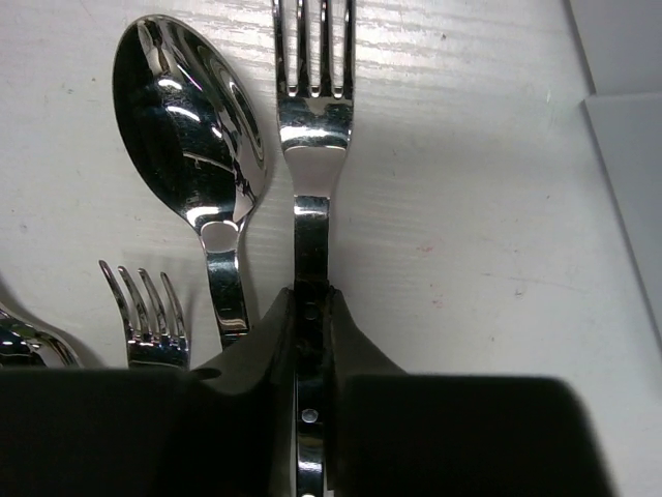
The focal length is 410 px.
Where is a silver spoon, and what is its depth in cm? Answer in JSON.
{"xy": [187, 123], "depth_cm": 10.7}
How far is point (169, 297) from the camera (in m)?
0.15
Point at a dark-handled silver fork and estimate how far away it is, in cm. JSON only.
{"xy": [161, 346], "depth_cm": 15.3}
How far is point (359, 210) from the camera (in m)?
0.14
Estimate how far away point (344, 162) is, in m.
0.13
